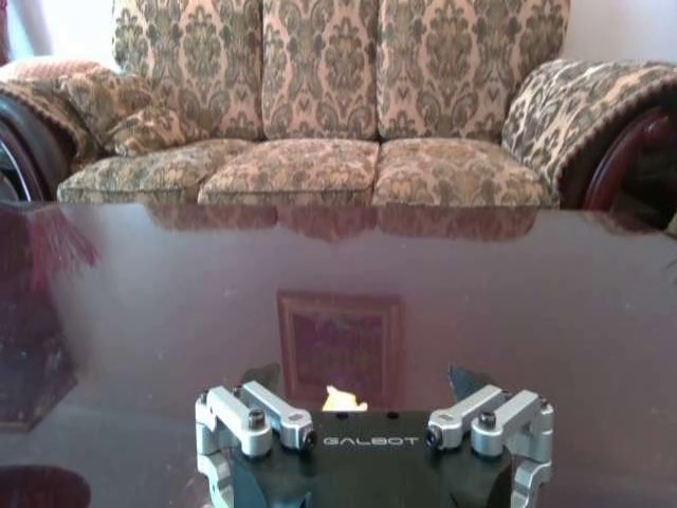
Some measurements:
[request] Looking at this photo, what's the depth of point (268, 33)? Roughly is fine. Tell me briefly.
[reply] 62 in or so.
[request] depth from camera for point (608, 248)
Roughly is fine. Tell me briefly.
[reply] Roughly 21 in.
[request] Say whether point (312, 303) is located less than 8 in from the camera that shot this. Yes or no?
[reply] no
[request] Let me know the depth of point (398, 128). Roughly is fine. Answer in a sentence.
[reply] That's 60 in.
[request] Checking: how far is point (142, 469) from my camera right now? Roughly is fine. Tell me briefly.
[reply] Somewhere near 10 in.
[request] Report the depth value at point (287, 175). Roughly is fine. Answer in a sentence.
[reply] It's roughly 42 in from the lens.
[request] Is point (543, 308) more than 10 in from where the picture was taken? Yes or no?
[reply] yes
